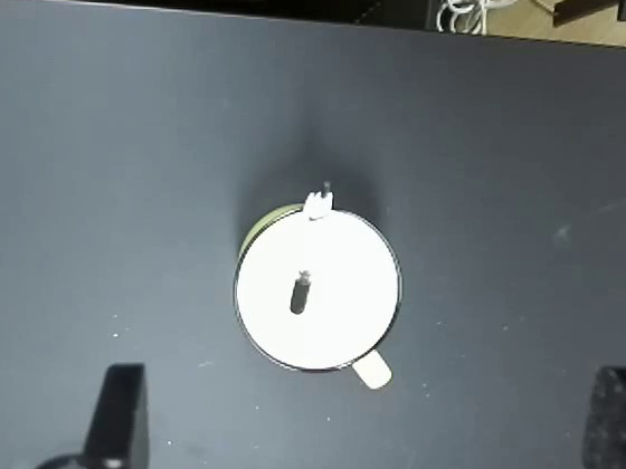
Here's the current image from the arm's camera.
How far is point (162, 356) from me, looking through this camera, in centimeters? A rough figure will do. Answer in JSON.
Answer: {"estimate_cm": 55}
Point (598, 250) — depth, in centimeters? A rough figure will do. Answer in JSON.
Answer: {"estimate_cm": 58}
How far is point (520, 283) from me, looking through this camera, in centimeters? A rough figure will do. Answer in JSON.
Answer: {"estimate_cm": 57}
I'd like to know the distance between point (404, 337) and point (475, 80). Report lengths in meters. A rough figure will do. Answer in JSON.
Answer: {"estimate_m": 0.17}
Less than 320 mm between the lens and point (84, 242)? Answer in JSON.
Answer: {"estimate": false}
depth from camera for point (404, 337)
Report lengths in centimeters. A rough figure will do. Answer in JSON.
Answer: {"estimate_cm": 57}
